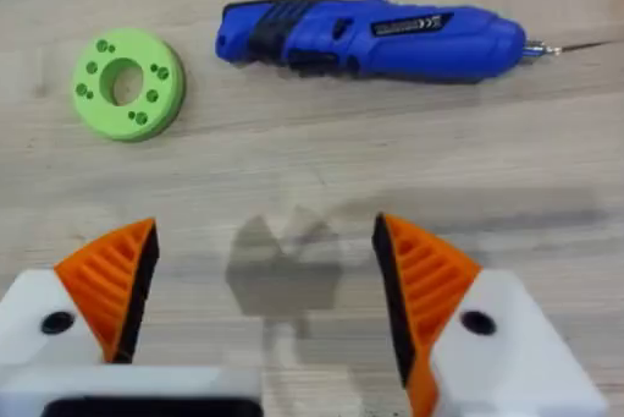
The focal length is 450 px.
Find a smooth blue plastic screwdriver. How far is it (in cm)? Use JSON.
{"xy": [369, 37], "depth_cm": 29.1}
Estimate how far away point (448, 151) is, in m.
0.32
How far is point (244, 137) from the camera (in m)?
0.35
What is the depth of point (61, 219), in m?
0.38
